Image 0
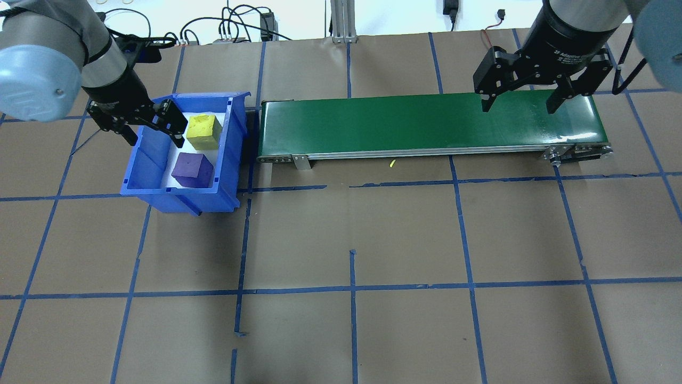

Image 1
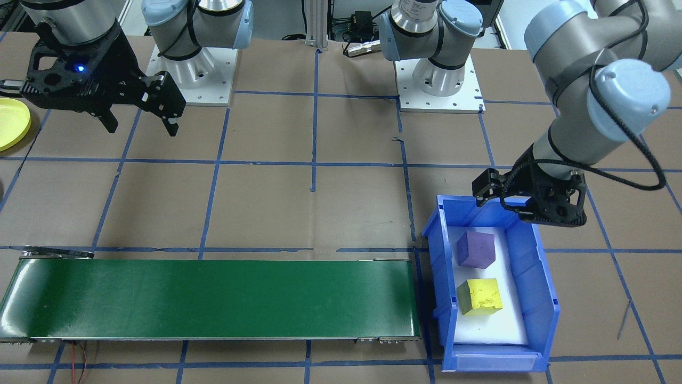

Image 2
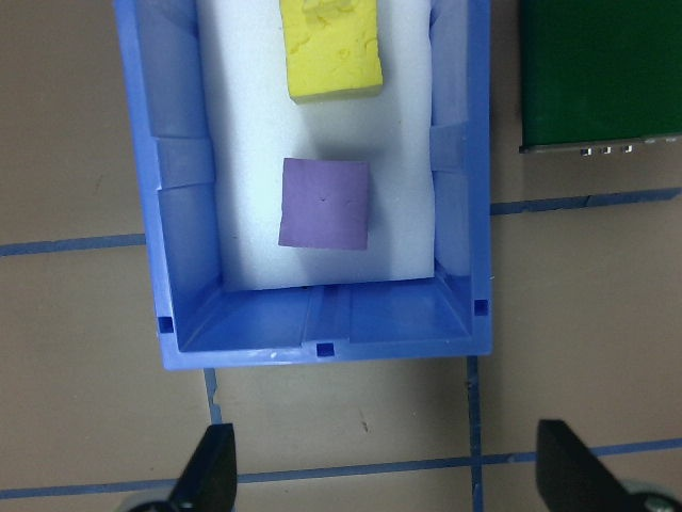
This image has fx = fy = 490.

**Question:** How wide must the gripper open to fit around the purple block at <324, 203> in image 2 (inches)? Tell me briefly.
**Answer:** roughly 2.3 inches

